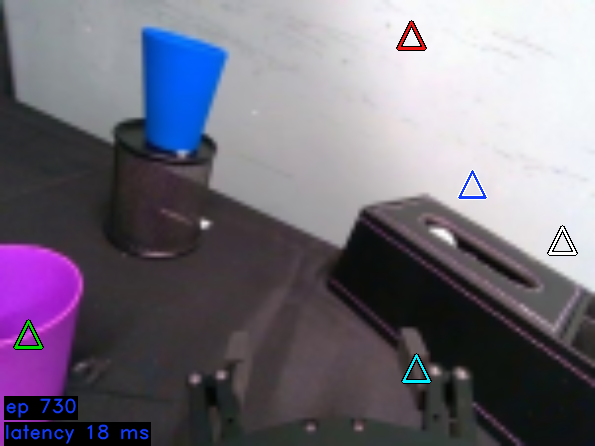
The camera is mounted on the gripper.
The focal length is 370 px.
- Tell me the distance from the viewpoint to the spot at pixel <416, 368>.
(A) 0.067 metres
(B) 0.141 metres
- B
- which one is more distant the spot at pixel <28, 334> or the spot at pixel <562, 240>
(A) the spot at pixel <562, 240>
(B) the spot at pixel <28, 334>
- A
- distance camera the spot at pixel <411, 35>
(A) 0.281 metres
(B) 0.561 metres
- B
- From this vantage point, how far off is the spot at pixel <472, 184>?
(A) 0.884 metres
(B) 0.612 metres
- B
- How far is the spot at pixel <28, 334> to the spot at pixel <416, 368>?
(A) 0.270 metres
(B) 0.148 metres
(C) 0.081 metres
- B
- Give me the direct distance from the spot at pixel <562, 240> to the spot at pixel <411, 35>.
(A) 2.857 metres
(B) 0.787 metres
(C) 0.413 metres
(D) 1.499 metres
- C
